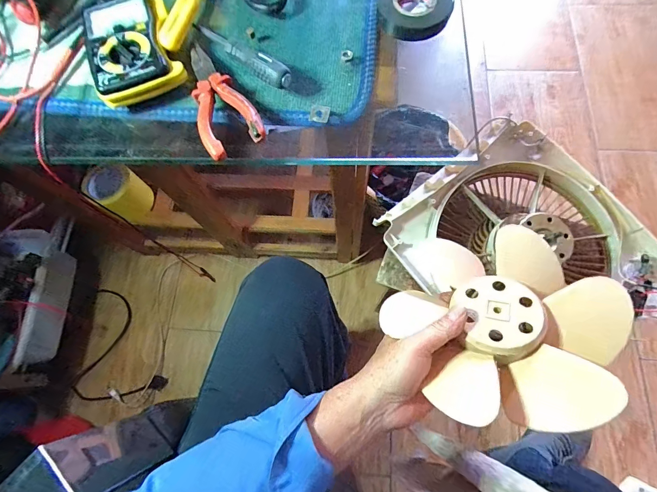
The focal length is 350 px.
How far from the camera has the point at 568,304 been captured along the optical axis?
34.8 cm

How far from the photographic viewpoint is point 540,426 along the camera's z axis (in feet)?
0.992

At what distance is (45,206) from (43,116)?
0.646m

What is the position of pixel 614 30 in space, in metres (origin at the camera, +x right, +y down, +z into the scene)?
(0.968, -0.732, 1.178)

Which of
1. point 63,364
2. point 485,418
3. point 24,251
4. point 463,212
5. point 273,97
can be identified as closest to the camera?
point 485,418

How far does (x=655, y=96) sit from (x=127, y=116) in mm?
1500

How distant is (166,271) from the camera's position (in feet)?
3.236

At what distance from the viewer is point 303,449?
31.8cm

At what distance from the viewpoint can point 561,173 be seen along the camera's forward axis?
0.565m

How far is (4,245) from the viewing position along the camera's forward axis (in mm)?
732

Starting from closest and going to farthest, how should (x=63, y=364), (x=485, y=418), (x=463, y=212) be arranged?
(x=485, y=418), (x=463, y=212), (x=63, y=364)

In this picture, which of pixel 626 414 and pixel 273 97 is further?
pixel 626 414

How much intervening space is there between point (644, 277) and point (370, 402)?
0.476 meters

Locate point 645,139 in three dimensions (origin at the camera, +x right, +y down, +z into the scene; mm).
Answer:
(969, -325, 1063)

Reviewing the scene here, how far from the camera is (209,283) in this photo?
99.1 cm

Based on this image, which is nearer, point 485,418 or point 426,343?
point 485,418

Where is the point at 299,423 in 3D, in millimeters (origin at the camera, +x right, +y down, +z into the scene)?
(-27, 165, 323)

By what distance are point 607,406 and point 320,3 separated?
1.530ft

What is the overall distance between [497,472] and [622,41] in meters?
1.440

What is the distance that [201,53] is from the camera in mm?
335

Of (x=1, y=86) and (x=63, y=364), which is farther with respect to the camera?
(x=63, y=364)

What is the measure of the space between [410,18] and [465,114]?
79.5cm

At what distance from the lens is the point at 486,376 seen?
1.058 ft
